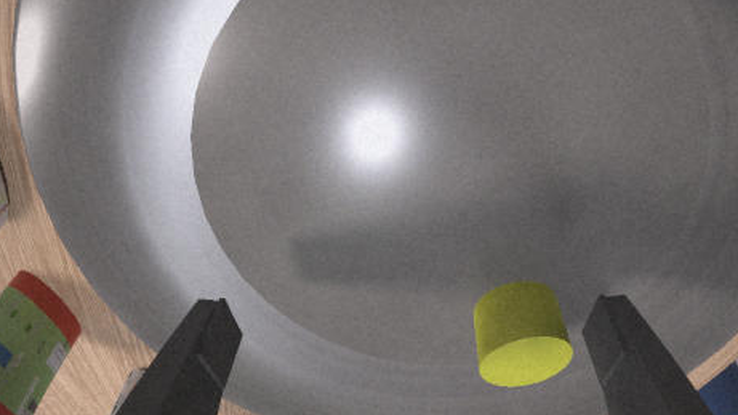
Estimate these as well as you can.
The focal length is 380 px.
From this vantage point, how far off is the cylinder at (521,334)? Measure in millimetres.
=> around 95 millimetres
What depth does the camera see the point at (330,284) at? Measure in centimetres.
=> around 12.0 centimetres
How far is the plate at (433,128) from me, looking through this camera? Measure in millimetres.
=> around 86 millimetres
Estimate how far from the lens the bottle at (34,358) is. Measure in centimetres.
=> around 14.5 centimetres
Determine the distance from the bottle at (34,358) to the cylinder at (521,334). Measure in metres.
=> around 0.241 metres
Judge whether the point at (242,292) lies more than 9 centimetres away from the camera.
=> yes
